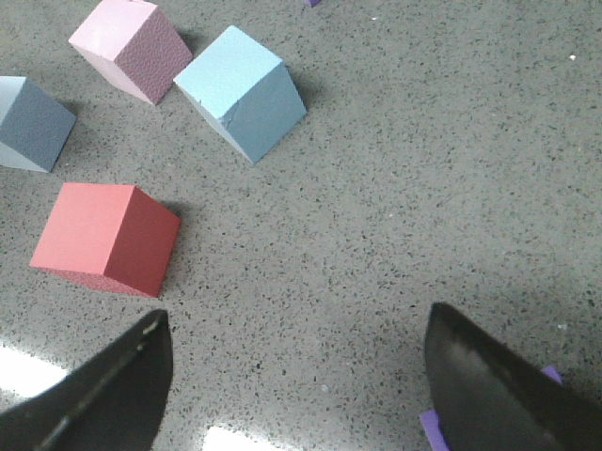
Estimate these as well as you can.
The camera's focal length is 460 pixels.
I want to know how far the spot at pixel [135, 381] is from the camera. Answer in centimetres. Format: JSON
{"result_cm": 9.2}
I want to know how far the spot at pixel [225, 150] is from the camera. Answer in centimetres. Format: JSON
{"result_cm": 37.2}
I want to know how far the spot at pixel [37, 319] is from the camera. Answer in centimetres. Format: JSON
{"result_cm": 36.0}
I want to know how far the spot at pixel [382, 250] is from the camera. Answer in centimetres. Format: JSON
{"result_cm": 30.2}
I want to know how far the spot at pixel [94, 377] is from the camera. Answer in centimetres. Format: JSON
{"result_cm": 8.2}
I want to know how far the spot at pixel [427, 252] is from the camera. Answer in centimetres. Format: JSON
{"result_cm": 29.4}
